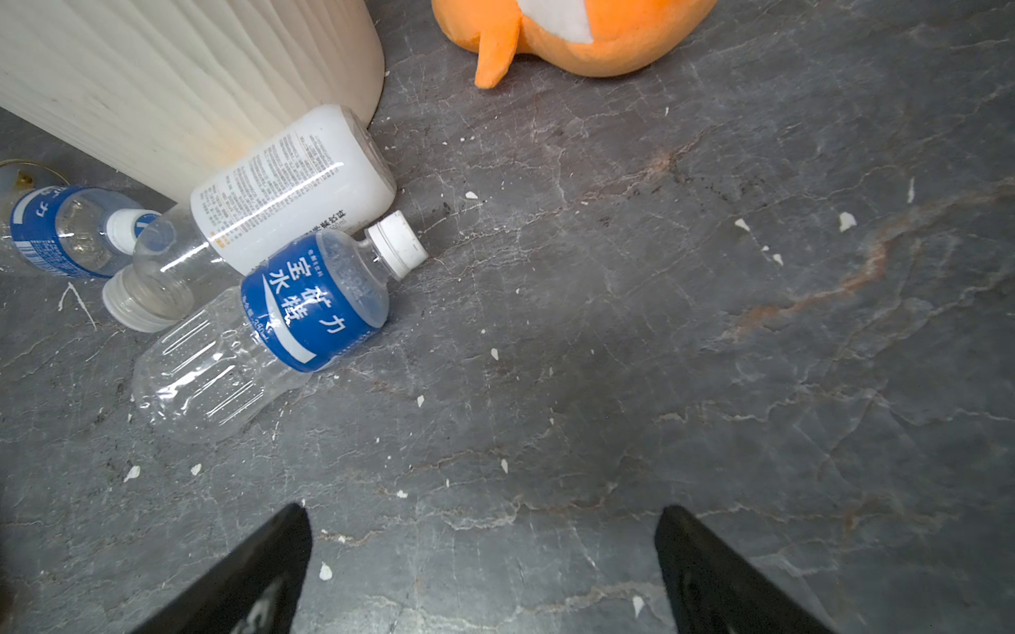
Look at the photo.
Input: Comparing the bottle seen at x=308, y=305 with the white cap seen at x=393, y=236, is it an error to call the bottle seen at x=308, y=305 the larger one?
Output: no
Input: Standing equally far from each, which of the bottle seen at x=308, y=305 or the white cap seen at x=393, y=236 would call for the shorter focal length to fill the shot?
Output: the bottle
